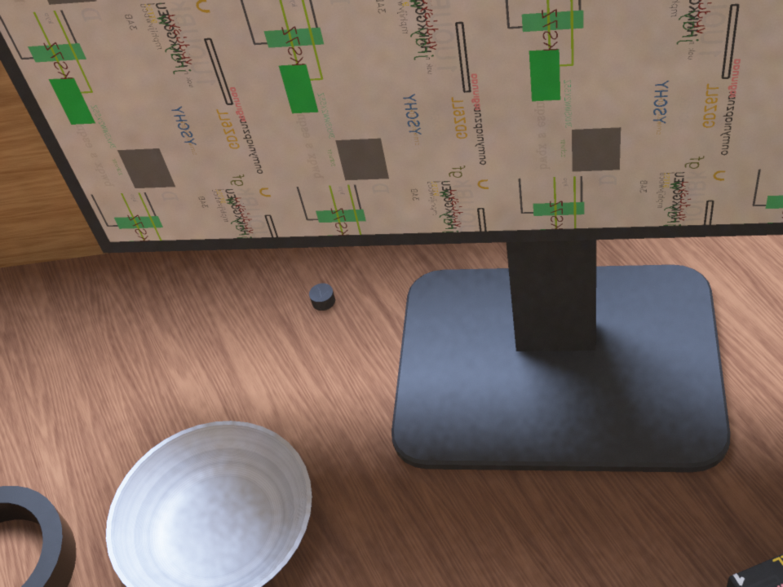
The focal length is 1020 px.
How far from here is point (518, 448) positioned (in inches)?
26.26

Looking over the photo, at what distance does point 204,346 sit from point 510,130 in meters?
0.33

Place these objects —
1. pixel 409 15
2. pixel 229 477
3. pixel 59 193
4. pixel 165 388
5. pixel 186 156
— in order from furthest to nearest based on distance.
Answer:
pixel 59 193, pixel 165 388, pixel 229 477, pixel 186 156, pixel 409 15

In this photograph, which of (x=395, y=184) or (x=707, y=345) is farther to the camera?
(x=707, y=345)

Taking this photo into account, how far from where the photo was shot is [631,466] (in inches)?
25.54

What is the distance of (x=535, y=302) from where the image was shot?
2.214 ft

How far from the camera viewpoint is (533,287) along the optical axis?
66.3 centimetres

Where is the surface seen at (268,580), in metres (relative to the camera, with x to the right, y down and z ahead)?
(-0.074, 0.173, 0.617)

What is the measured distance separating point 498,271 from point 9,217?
0.39m

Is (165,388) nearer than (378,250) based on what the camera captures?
Yes

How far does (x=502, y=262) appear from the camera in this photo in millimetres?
786

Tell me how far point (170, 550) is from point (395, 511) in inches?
5.83

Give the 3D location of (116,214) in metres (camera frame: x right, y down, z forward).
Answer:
(-0.170, -0.049, 0.634)

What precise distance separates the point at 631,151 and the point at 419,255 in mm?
277

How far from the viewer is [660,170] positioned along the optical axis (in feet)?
1.84

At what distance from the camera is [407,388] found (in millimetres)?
711

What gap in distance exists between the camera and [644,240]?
77.9cm
